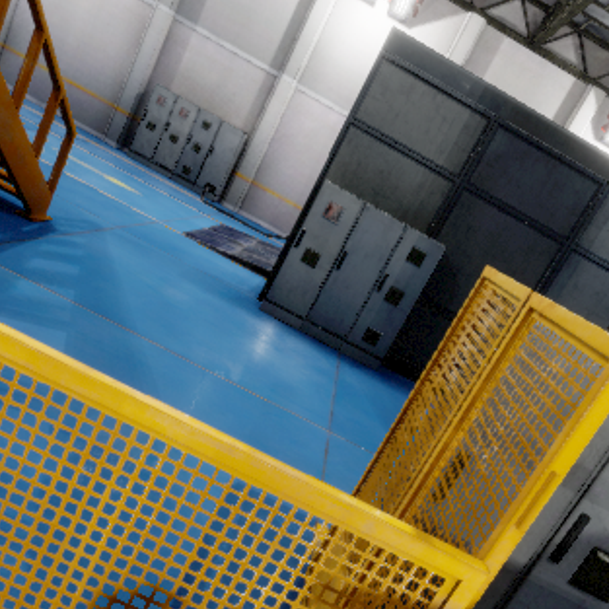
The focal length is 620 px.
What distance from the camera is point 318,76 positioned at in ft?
62.5

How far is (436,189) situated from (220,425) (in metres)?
6.04

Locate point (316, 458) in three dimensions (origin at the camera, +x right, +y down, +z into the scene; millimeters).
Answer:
(121, 1449, 5637)

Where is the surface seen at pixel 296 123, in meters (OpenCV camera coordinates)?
(-0.15, -5.20, 19.31)

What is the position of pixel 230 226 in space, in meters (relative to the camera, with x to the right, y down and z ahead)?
(-1.81, -1.84, 16.25)

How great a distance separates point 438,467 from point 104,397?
1.52 meters

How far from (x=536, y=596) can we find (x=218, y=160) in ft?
56.9

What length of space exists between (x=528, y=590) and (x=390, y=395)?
5809 millimetres

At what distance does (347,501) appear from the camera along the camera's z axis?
67.1 inches

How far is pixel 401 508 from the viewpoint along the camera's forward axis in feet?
8.88

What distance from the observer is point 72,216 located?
9588 millimetres

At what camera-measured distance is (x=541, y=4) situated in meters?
18.2

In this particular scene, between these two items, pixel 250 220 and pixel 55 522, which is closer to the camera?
pixel 55 522

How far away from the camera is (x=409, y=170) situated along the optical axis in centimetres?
990

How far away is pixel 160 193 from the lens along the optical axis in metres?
15.8

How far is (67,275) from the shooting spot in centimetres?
709

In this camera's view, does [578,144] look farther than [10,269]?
Yes

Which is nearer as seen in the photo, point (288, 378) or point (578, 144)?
point (288, 378)

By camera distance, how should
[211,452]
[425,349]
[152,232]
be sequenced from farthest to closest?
[152,232] > [425,349] > [211,452]

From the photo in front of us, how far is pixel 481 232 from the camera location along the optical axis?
9946mm

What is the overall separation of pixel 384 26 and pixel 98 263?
45.2 feet

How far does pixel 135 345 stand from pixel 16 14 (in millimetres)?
17183

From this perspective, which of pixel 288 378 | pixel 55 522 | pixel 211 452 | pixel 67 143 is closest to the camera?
pixel 211 452
